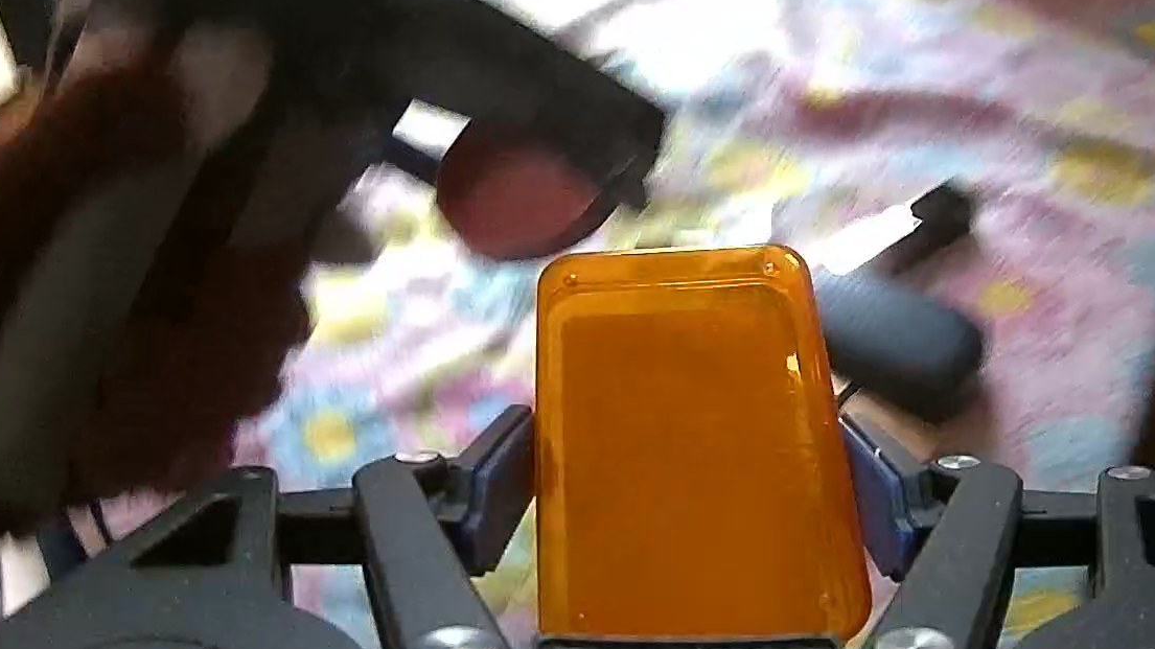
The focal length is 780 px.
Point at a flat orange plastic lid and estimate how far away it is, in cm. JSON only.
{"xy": [693, 443], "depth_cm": 12.1}
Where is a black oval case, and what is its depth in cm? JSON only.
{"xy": [902, 344], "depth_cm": 29.0}
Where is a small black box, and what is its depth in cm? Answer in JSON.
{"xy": [933, 213], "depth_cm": 35.3}
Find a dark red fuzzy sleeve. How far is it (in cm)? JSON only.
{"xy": [24, 276], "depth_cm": 10.8}
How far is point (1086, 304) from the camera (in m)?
0.317
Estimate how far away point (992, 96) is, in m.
0.432
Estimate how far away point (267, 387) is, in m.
0.164
